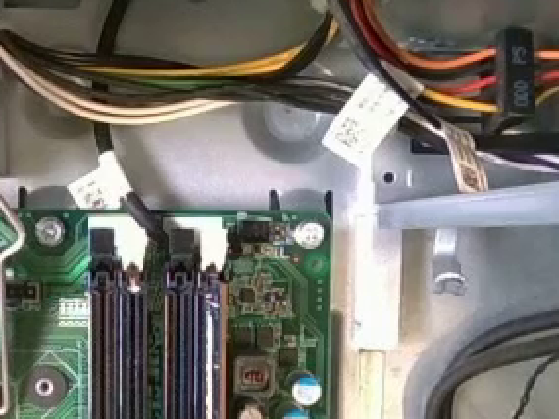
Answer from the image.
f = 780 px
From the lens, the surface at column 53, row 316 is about 20.7 centimetres away.
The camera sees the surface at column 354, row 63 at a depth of 22.9 centimetres.
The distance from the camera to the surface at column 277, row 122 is 23.1 centimetres.
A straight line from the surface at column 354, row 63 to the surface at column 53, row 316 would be 11.0 centimetres long.
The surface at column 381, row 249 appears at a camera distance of 23.0 centimetres.
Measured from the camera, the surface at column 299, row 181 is 23.1 centimetres away.
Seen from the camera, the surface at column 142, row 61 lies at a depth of 21.3 centimetres.
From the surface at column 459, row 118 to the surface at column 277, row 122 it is 5.1 centimetres.
